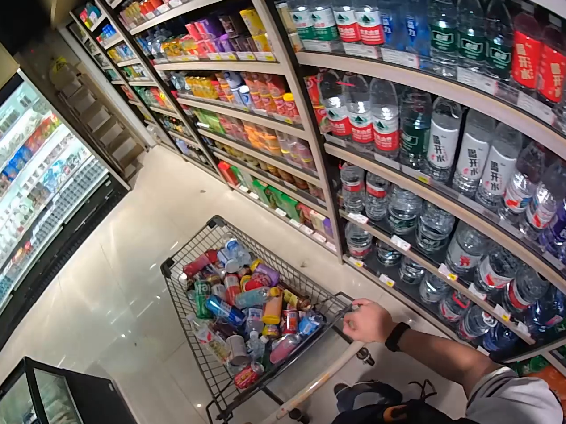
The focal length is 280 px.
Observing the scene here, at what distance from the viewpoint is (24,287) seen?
1831 mm

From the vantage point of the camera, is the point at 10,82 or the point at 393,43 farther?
the point at 10,82

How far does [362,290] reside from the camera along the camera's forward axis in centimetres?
180.3

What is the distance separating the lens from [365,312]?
1.860 feet

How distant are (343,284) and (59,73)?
3.123 m

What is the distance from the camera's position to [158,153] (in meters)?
2.730

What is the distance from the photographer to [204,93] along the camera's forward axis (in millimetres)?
1321

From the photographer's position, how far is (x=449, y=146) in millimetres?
628

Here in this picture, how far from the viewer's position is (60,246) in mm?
1991

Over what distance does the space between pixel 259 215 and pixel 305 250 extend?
437 mm

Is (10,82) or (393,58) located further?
(10,82)

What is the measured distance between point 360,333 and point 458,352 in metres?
0.233

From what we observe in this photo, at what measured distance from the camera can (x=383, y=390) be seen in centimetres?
56.1

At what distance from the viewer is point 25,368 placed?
0.811 meters

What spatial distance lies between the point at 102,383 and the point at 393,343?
1904 millimetres

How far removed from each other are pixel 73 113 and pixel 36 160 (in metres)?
0.608

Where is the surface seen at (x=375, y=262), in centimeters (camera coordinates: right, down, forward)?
(51.9, 27.3, 145.2)

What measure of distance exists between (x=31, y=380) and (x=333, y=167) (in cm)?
183.5

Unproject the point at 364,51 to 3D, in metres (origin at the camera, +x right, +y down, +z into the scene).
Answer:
(0.216, -0.389, 0.571)

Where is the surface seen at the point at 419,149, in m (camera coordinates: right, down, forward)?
(0.409, -0.181, 0.727)
